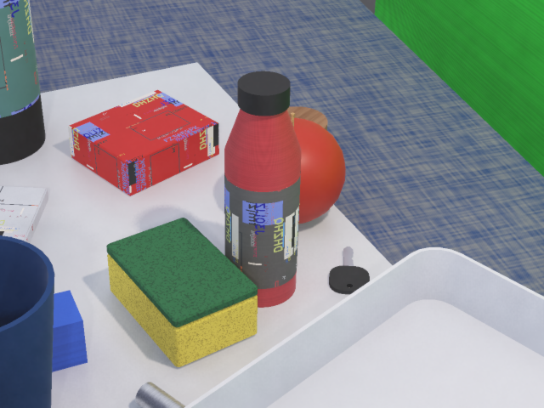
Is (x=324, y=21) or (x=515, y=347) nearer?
(x=515, y=347)

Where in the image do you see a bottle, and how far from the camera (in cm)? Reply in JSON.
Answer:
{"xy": [263, 187], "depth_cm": 58.7}

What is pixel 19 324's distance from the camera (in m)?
0.47

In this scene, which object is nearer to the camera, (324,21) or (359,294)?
(359,294)

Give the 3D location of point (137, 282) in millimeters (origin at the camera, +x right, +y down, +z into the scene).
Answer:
(-80, 46, 600)

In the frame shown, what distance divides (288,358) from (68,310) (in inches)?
5.13

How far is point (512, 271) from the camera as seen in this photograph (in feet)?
2.22

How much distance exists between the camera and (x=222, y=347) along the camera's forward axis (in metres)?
0.60

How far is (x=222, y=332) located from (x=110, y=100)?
0.33 m

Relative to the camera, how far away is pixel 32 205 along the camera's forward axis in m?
0.71

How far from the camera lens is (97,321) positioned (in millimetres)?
624

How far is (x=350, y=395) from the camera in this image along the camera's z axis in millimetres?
571

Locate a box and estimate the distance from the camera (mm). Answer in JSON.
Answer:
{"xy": [144, 141], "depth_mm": 747}

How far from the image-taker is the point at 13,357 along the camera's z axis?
47.7cm

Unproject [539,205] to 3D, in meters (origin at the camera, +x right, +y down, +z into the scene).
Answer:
(0.196, 0.001, 0.744)

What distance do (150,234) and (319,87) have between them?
0.997 feet

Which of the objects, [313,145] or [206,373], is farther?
[313,145]

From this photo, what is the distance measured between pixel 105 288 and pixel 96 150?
0.14 meters

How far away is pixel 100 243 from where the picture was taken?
2.266 ft
